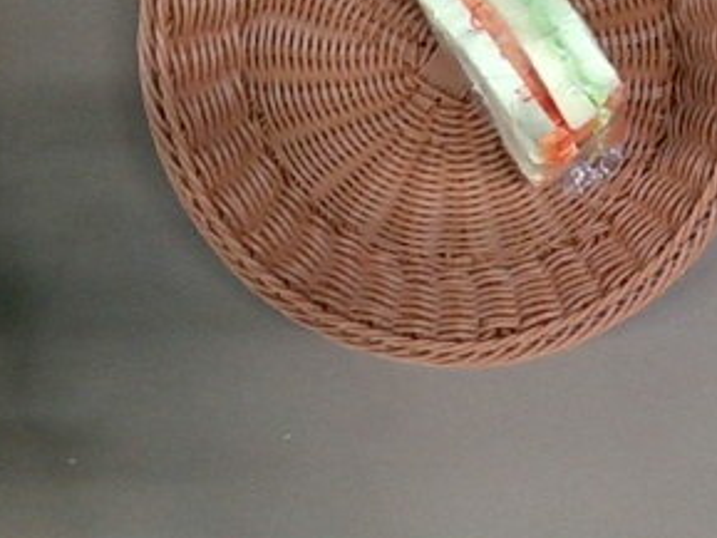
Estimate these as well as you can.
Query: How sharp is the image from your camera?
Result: The image is somewhat soft and blurry, with little fine detail.
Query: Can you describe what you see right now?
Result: A round brown wicker basket sits on a plain grey surface, holding a plastic-wrapped item in white, green and orange that looks like a sandwich.
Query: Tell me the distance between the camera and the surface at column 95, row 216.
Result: 55.8 cm
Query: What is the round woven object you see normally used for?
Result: Holding or serving items
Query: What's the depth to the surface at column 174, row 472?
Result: 60.6 cm
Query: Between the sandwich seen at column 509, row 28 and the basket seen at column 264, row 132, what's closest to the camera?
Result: The sandwich
